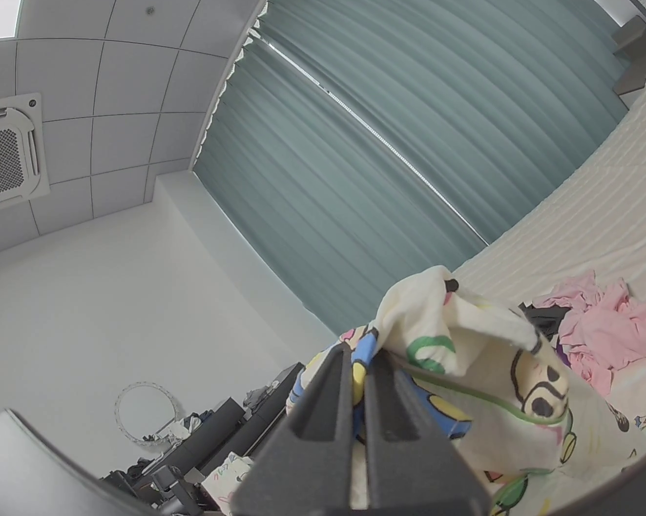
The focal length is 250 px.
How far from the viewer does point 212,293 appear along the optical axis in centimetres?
250.6

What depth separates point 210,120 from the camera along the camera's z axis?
2275 mm

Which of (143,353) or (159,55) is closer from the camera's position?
(159,55)

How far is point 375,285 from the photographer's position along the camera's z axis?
2.038 metres

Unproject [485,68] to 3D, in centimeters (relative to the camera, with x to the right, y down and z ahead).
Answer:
(92.5, -106.0, 99.9)

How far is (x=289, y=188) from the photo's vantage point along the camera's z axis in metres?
2.081

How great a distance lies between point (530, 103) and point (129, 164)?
3235mm

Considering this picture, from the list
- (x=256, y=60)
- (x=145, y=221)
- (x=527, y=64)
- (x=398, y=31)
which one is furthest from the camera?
(x=145, y=221)

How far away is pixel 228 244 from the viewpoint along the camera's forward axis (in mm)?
2499

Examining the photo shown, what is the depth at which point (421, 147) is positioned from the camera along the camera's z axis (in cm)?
140.8

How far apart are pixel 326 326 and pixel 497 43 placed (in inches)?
105.20

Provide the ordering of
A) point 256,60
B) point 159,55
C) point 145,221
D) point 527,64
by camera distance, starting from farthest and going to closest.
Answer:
1. point 145,221
2. point 256,60
3. point 159,55
4. point 527,64

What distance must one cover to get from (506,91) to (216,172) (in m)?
2.684

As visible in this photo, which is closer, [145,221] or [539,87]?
[539,87]

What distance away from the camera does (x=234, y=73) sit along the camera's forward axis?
6.226 feet

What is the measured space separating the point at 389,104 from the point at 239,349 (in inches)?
94.23

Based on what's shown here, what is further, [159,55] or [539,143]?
[159,55]

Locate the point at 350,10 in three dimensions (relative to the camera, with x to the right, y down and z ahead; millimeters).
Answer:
(148, -1652, 1193)

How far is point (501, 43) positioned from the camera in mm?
880

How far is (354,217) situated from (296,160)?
26.02 inches

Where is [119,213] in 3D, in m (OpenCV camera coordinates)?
(-2.243, -0.387, 2.347)

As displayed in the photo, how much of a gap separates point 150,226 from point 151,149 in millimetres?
838

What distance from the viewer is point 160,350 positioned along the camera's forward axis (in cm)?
195.2
